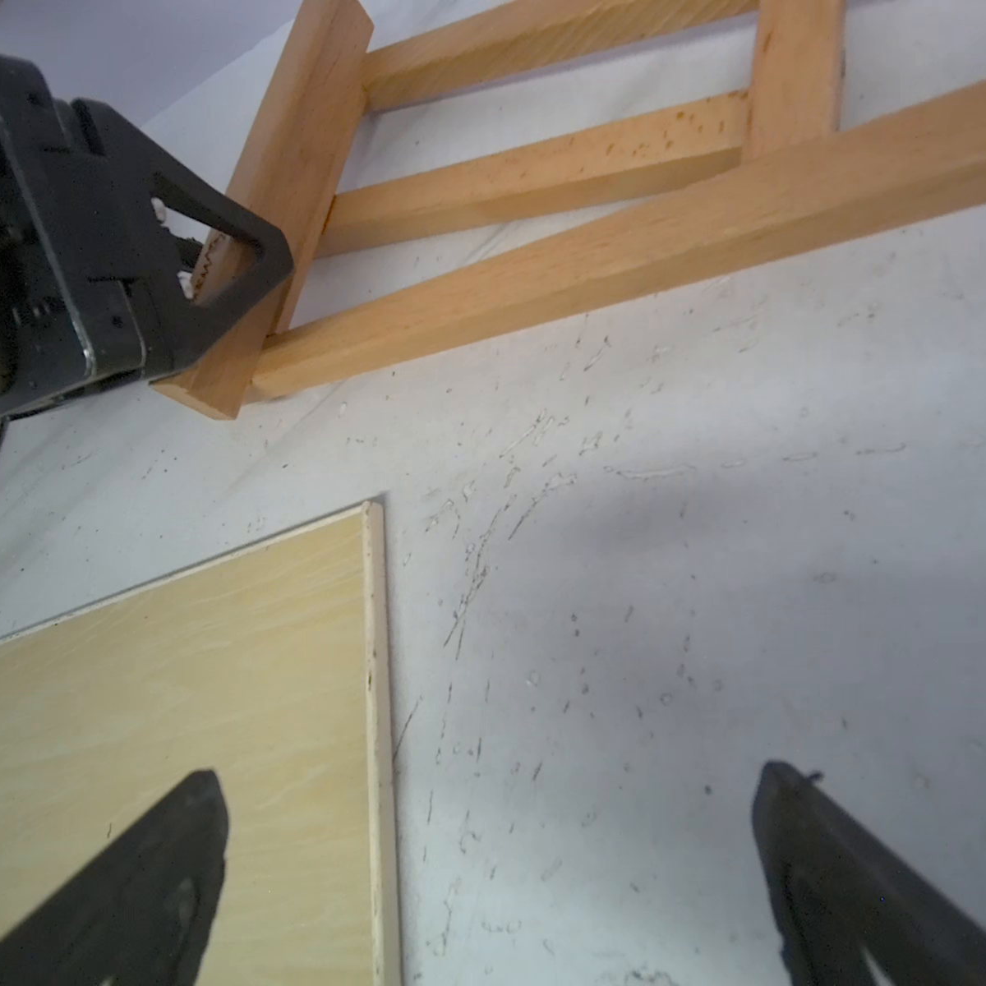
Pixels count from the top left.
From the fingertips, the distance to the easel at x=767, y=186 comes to fourteen centimetres.
